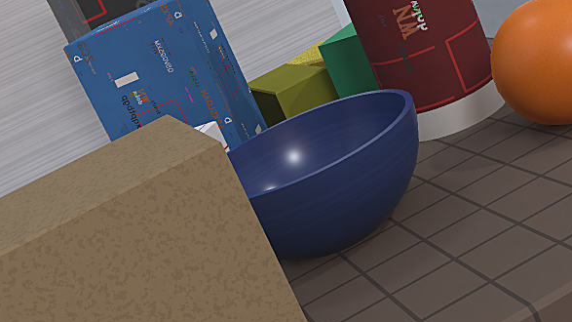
Question: Find the distance between the spot at (290, 149) and the camera.
Answer: Maybe 42.0cm.

Question: depth of the block near (291, 91)
Answer: Its depth is about 54.8cm.

Question: Give me the depth of the bowl near (338, 188).
Answer: 32.7cm or so.

Question: Which one is farther, camera-wise: the box near (117, 291) or the spot at (101, 49)?
Answer: The spot at (101, 49) is further away.

